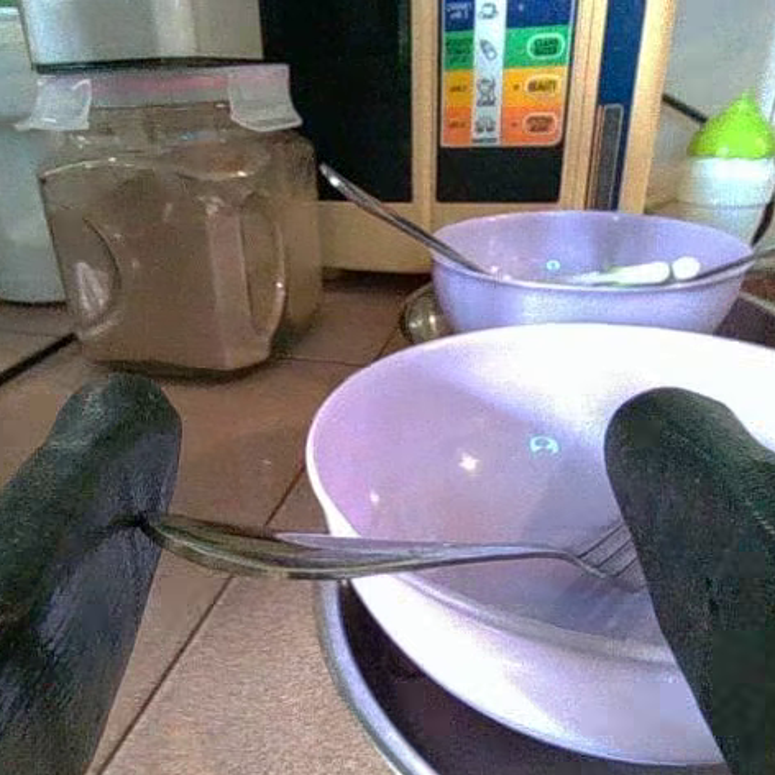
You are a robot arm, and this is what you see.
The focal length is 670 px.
Width across the plastic jar at (178, 201), please.
=> The true width of the plastic jar at (178, 201) is 13.3 centimetres.
Which is farther from the spot the photo was taken from, the plastic jar at (178, 201) or the fork?
=> Out of the plastic jar at (178, 201) and the fork, the one further from the camera is the plastic jar.
In the actual world, the bowl at (539, 247) is how far from the fork at (243, 549)?
=> The bowl at (539, 247) and the fork at (243, 549) sit about 31.7 centimetres from each other.
